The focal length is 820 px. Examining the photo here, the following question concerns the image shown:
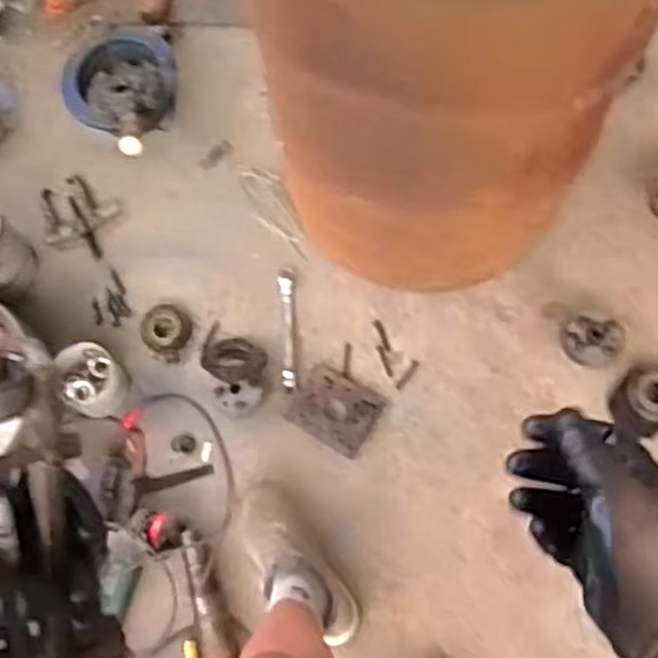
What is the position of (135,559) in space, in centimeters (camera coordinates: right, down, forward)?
(-34.9, 41.6, 145.9)

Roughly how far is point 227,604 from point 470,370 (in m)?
0.648

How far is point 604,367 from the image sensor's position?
5.218 ft

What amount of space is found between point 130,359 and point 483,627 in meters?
0.848

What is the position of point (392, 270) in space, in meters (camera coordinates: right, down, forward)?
(0.115, -0.107, 1.493)

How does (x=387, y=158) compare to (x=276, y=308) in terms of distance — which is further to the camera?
(x=276, y=308)

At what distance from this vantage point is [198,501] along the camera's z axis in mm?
1575

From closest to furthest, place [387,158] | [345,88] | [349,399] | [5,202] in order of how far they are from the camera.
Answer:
1. [345,88]
2. [387,158]
3. [349,399]
4. [5,202]

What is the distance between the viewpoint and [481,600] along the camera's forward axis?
1.497m

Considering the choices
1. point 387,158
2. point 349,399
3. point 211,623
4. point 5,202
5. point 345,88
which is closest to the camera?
point 345,88

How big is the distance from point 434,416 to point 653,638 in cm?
115.7

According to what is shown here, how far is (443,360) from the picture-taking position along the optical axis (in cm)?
164.3

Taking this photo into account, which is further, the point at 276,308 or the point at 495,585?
the point at 276,308

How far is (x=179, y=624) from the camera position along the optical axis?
1457 millimetres

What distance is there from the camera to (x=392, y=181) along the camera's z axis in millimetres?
1300

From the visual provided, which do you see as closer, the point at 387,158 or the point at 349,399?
the point at 387,158

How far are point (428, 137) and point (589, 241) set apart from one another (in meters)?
0.639

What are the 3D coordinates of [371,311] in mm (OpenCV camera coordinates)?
(85, -36, 1661)

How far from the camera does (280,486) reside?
1582mm

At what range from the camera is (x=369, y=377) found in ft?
5.272

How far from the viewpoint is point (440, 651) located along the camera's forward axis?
4.678ft

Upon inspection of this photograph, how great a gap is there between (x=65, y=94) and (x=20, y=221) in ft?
0.965

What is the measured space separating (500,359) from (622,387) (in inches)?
9.09
